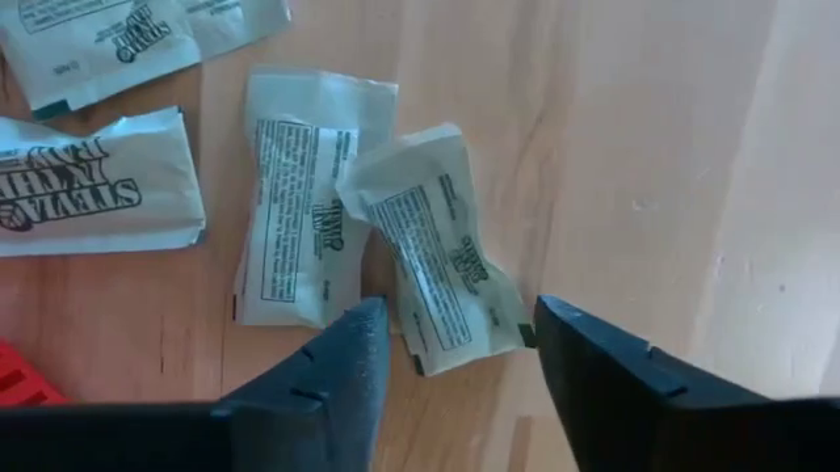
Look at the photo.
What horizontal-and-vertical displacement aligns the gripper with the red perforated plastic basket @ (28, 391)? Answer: Left 104mm, down 13mm
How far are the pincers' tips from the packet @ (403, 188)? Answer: 35mm
